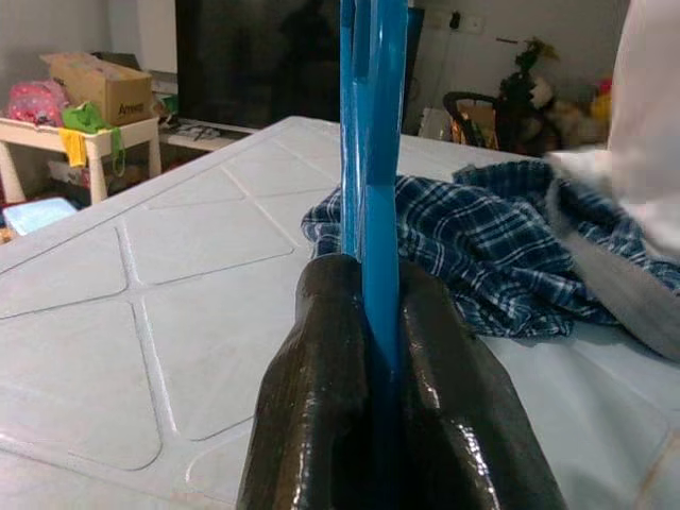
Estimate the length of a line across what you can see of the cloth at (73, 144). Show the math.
Actual size: about 13.7 cm
Opposite edges: (69, 130), (81, 166)
Size in pixels = sqrt((81 - 69)^2 + (166 - 130)^2) = 38 px
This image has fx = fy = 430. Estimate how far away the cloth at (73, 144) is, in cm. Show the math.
Distance = focal length * actual size / size in pixels = 430 * 13.7 / 38 = 155.0 cm
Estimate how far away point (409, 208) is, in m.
0.279
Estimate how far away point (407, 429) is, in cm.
6.2
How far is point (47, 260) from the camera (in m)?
0.253
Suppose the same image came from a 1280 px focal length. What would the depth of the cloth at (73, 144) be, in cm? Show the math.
Distance = focal length * actual size / size in pixels = 1280 * 13.7 / 38 = 461.5 cm
